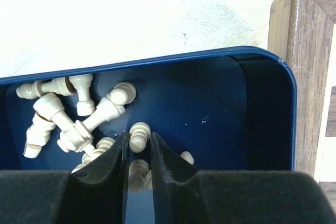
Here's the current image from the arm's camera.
**My fingers vs the blue tray near (x=267, y=112): how far apart, left to right, in inches?**
2.7 to the right

